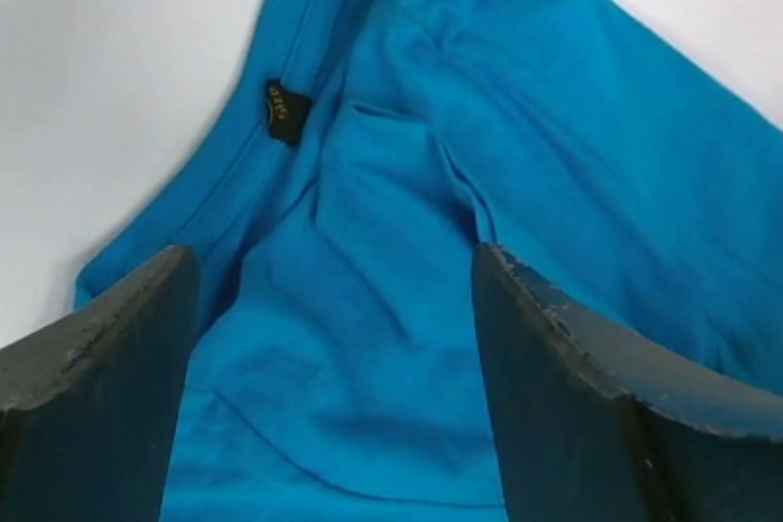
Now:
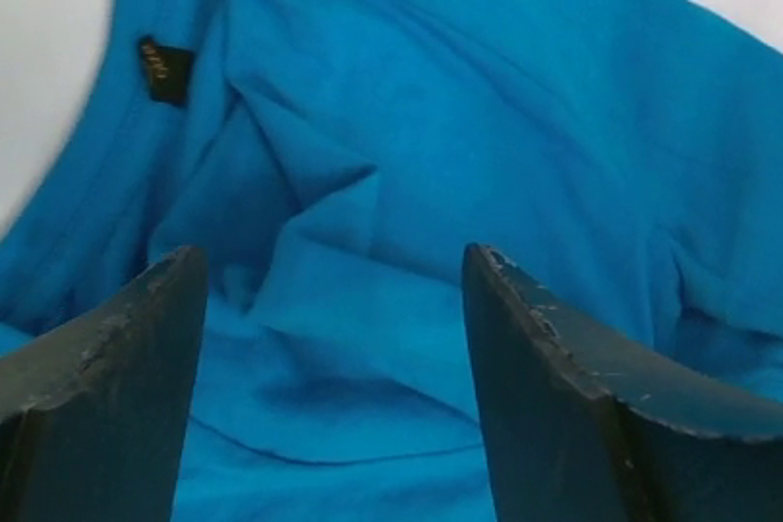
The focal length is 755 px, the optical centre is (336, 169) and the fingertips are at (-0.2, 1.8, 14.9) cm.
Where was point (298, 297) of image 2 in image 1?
[365, 333]
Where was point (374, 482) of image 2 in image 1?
[400, 521]
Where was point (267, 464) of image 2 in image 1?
[310, 484]
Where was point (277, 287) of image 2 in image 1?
[346, 320]
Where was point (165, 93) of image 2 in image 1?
[281, 132]
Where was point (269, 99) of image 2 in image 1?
[368, 150]
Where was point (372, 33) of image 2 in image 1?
[470, 106]
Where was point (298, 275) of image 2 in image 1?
[367, 314]
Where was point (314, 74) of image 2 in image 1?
[412, 134]
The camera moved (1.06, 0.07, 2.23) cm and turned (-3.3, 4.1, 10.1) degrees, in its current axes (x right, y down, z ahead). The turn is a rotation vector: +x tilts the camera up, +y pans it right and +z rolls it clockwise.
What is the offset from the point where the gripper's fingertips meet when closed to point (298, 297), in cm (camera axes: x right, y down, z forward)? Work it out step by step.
Match in image 1: (365, 333)
Lens distortion: small
Without the rotation = (365, 333) rotated by (3.3, -4.1, -10.1) degrees = (335, 285)
Parallax in x = 335 - 298 = 37 px
Pixels from centre = 335 - 336 = -1 px
Depth = (focal length · move right - pixels from centre · move ahead) / parallax = (755 · 1.06 - (-1) · 2.23) / 37 = (800.3 - (-2.23)) / 37 = 802.53 / 37 = 21.7 cm
Right of the camera = (x - centre x) · depth / focal length = (298 - 336) · 21.7 / 755 = -1.1 cm
Down from the camera = (y - centre y) · depth / focal length = (297 - 169) · 21.7 / 755 = 3.7 cm
From the fingertips = (right, down, depth) - fingertips = (-1.1, 3.7, 21.7) - (-0.2, 1.8, 14.9) = (-0.9, 1.9, 6.8) cm
Would closing now pinch that exact spot? no
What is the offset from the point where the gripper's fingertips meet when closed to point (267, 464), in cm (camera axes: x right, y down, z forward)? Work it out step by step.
Match in image 1: (310, 484)
Lens distortion: small
Without the rotation = (310, 484) rotated by (3.3, -4.1, -10.1) degrees = (308, 439)
Parallax in x = 308 - 267 = 41 px
Pixels from centre = 308 - 336 = -28 px
Depth = (focal length · move right - pixels from centre · move ahead) / parallax = (755 · 1.06 - (-28) · 2.23) / 41 = (800.3 - (-62.44)) / 41 = 862.74 / 41 = 21.0 cm
Right of the camera = (x - centre x) · depth / focal length = (267 - 336) · 21.0 / 755 = -1.9 cm
Down from the camera = (y - centre y) · depth / focal length = (464 - 169) · 21.0 / 755 = 8.2 cm
From the fingertips = (right, down, depth) - fingertips = (-1.9, 8.2, 21.0) - (-0.2, 1.8, 14.9) = (-1.7, 6.4, 6.1) cm
Would closing now pinch that exact spot? no
